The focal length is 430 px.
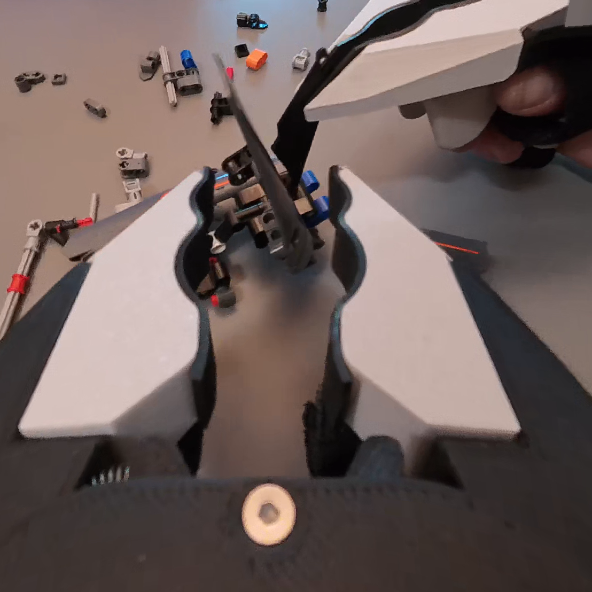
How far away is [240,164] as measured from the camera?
161 millimetres

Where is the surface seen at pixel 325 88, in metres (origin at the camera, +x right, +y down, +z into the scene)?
(0.009, -0.066, 0.125)

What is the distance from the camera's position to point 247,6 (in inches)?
11.26

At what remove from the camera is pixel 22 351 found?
0.074 metres

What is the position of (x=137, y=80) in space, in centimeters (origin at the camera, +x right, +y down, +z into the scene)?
(-10.4, -14.0, 25.1)

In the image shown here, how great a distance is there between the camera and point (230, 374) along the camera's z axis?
18.7 centimetres

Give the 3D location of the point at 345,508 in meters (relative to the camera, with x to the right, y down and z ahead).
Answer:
(0.005, 0.023, 0.056)

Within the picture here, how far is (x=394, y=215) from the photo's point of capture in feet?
0.351

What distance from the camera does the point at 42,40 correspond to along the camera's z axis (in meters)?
0.263

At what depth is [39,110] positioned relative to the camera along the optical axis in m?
0.238

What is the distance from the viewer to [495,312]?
8.5 cm

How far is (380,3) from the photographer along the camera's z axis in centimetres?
12.8
